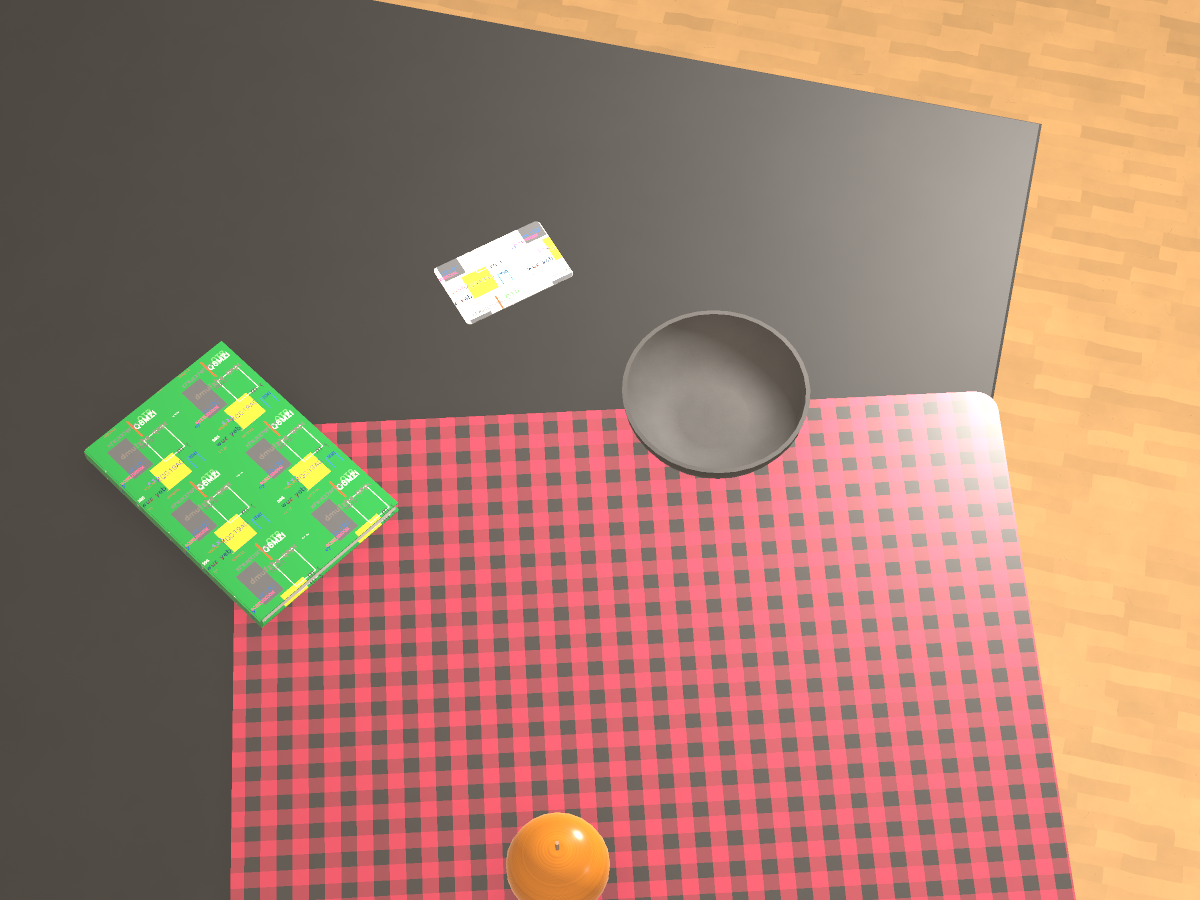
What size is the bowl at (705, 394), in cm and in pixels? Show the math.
True size ~ 12.7 cm
Edges: (622, 394), (809, 394)
Size in pixels = 809 - 622 = 187 px
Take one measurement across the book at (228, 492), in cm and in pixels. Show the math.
True size ~ 12.5 cm
Edges: (177, 546), (303, 416)
Size in pixels = sqrt((303 - 177)**2 + (546 - 416)**2) = 181 px
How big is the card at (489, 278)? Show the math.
True size ~ 8.5 cm
Edges: (450, 297), (555, 247)
Size in pixels = sqrt((555 - 450)**2 + (297 - 247)**2) = 116 px
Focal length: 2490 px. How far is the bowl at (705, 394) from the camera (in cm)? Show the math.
Distance = focal length * true size / size in pixels = 2490 * 12.7 / 187 = 169.1 cm
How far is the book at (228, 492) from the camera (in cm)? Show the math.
Distance = focal length * true size / size in pixels = 2490 * 12.5 / 181 = 172.0 cm
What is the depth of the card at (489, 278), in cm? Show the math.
Distance = focal length * true size / size in pixels = 2490 * 8.5 / 116 = 182.5 cm
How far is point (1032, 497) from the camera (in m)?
2.628
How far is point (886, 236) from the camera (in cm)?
179.0
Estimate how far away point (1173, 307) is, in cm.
274.3
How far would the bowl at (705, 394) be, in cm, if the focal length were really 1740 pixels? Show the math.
Distance = focal length * true size / size in pixels = 1740 * 12.7 / 187 = 118.2 cm
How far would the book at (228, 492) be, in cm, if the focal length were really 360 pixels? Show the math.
Distance = focal length * true size / size in pixels = 360 * 12.5 / 181 = 24.9 cm
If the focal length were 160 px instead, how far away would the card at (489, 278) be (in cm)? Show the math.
Distance = focal length * true size / size in pixels = 160 * 8.5 / 116 = 11.7 cm
